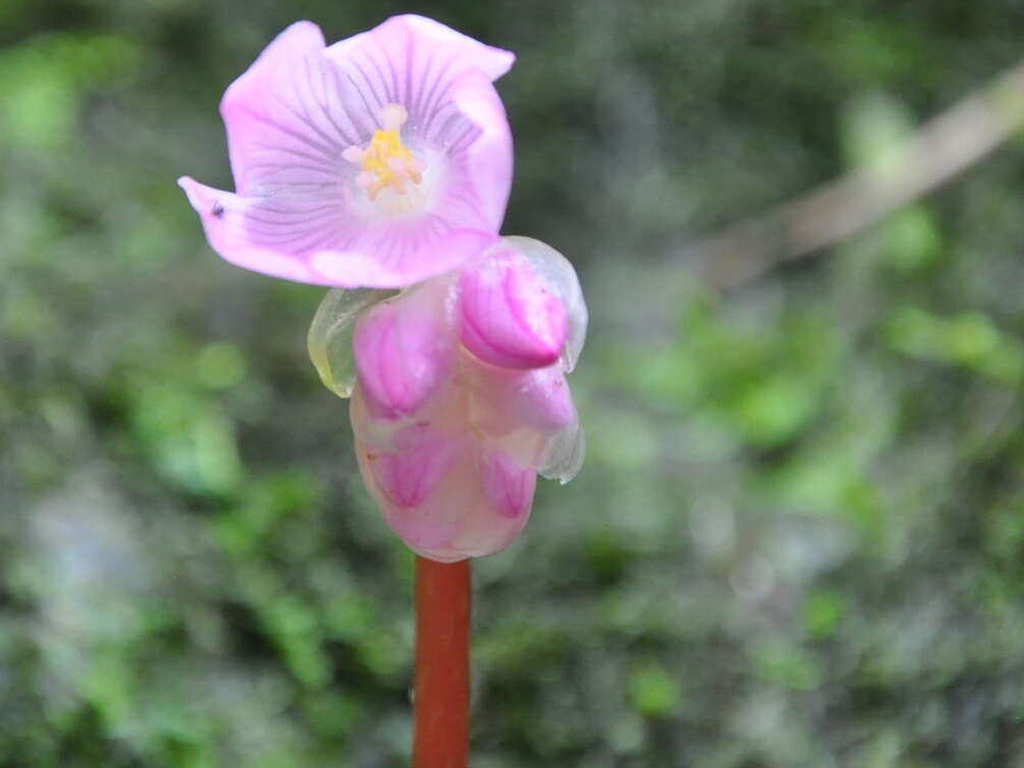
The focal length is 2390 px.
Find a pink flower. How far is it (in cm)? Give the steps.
Location: (364, 158)
Edge pixels: (202, 216), (497, 105)
Size in pixels = √((497 − 202)² + (216 − 105)²) = 315 px
Actual size ≈ 1.5 cm
Distance from the camera = focal length × actual size ÷ size in pixels = 2390 × 1.5 ÷ 315 = 11.4 cm
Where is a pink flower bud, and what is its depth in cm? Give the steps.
Location: (460, 395)
Edge pixels: (430, 557), (505, 241)
Size in pixels = √((505 − 430)² + (557 − 241)²) = 325 px
Actual size ≈ 1.5 cm
Distance from the camera = focal length × actual size ÷ size in pixels = 2390 × 1.5 ÷ 325 = 11.0 cm
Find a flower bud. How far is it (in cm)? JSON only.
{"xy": [405, 351], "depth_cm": 10.9}
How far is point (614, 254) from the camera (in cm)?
20.4
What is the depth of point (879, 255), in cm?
19.7
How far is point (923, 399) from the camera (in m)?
0.178
